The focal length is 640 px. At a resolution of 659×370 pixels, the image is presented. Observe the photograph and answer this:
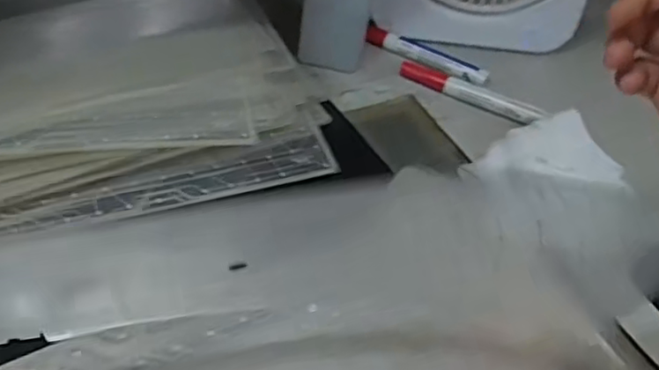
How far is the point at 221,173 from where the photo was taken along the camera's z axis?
0.440 meters

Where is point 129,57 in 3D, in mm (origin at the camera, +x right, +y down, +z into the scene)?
(-143, -91, 454)

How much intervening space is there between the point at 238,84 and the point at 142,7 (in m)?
0.128

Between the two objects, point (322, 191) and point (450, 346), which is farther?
point (322, 191)

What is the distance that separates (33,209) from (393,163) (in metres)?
0.255

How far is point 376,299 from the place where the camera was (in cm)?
37.1

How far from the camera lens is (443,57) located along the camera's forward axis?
1.927 feet

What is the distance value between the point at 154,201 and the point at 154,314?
0.324 ft

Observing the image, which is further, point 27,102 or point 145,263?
point 27,102

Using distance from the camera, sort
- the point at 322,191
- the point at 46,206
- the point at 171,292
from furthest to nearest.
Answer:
the point at 322,191
the point at 46,206
the point at 171,292

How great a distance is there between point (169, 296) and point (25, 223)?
0.377 ft

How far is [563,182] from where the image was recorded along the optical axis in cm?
50.5

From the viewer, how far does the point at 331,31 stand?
55.1cm

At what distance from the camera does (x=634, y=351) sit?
1.318 feet

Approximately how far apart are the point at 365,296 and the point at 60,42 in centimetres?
29.3

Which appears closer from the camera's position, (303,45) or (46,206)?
(46,206)

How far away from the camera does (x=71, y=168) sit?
16.13 inches

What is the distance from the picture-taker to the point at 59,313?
1.063ft

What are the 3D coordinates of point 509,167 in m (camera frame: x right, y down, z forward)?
(0.134, -0.013, 0.482)

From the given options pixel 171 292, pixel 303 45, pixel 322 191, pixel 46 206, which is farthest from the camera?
pixel 303 45

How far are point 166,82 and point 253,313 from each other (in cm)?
18.0

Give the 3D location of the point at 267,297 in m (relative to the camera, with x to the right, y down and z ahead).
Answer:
(-0.035, 0.062, 0.359)

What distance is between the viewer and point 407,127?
21.02 inches
